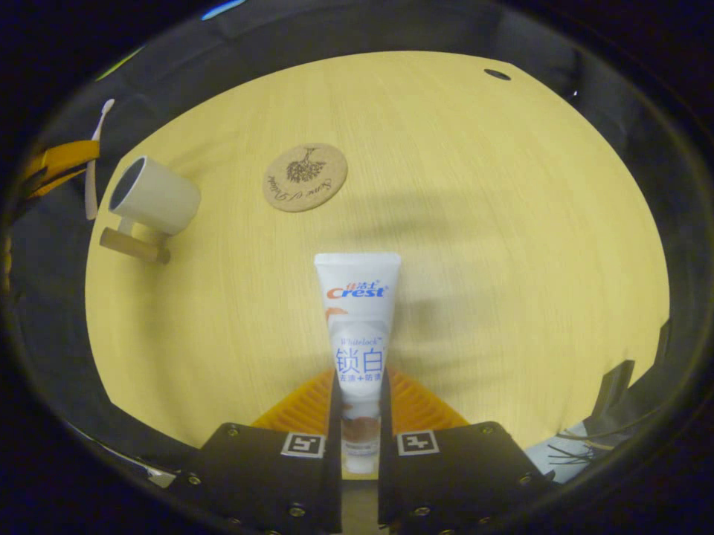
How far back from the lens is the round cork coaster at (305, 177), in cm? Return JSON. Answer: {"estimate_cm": 22.4}
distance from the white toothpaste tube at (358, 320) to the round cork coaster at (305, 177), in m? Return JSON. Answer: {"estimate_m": 0.182}
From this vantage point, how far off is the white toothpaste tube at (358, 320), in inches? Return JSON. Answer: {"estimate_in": 4.5}
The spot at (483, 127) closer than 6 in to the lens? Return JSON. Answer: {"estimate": false}
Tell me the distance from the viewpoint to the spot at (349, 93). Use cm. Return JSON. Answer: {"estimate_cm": 25.6}
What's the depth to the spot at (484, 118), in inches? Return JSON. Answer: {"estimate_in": 8.4}
